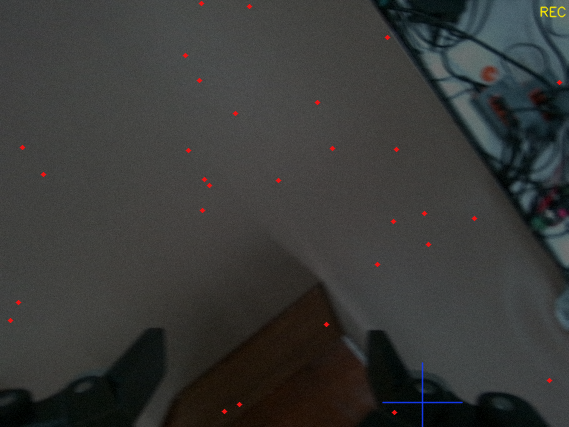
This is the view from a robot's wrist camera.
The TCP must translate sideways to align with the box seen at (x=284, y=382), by 0.3 inches right.
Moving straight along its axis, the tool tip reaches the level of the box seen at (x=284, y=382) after 9.2 inches.
